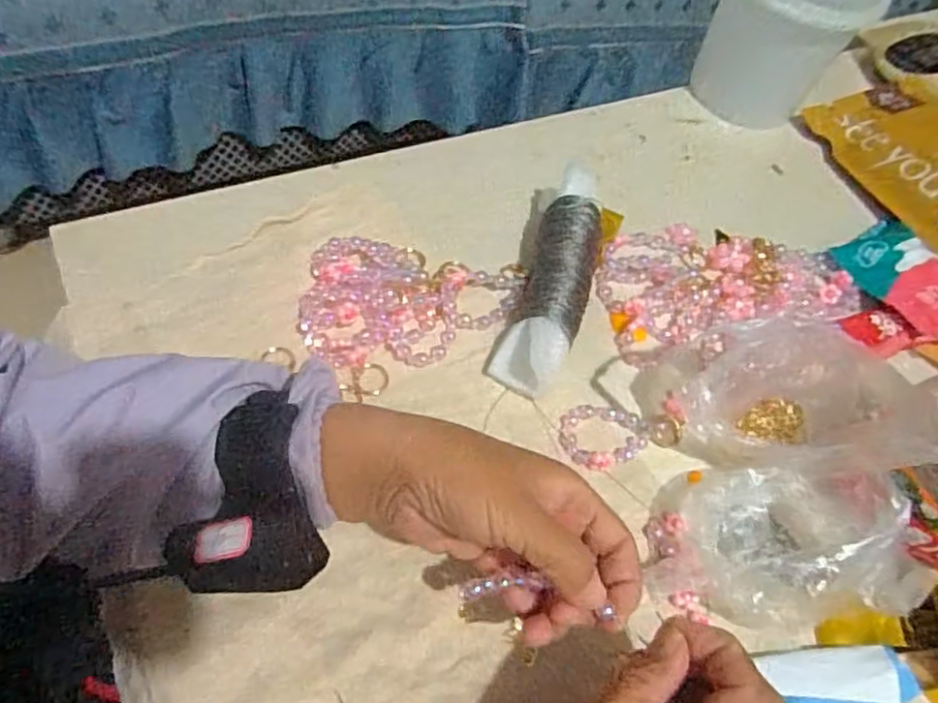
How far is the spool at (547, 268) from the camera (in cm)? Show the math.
Edges: (592, 178), (516, 393)
Physical span ≈ 16.0 cm
Span in pixels = sqrt((592 - 516)^2 + (393 - 178)^2) = 228 px
Focal length ≈ 630 px
Distance from the camera = focal length * physical span / span in pixels = 630 * 16.0 / 228 = 44.2 cm
